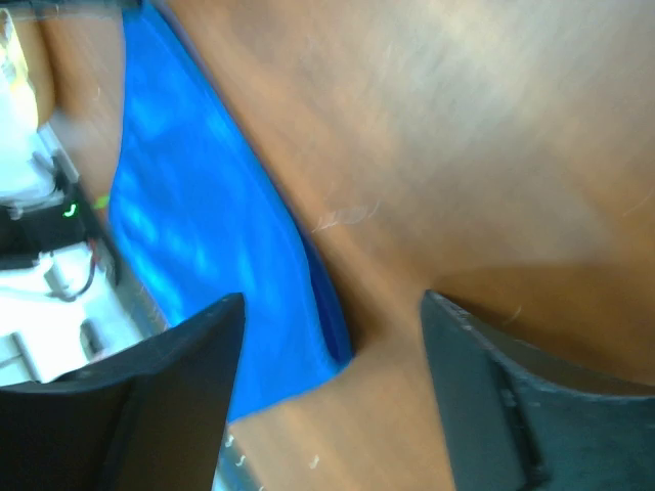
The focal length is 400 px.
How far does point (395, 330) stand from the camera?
174 mm

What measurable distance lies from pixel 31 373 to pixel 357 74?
8.891ft

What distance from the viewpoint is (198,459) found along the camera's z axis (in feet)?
0.328

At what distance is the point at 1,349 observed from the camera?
2114mm

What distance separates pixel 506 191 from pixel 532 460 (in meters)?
0.074

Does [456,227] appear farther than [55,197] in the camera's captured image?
No

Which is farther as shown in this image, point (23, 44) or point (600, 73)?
point (23, 44)

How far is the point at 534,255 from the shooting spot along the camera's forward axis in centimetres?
11.7

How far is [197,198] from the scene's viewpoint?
10.67 inches

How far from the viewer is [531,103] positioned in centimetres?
10.4

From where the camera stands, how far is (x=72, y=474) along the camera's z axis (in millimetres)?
58

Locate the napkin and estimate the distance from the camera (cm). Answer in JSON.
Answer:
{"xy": [206, 235], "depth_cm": 27.9}

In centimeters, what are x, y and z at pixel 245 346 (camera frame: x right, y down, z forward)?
(-6.3, 6.6, 28.1)

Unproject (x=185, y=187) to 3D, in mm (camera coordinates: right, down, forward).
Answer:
(-104, -45, 279)

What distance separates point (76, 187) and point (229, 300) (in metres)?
0.507

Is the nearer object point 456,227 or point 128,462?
point 128,462

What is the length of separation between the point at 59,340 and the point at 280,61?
2629 mm

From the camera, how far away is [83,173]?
1.646ft
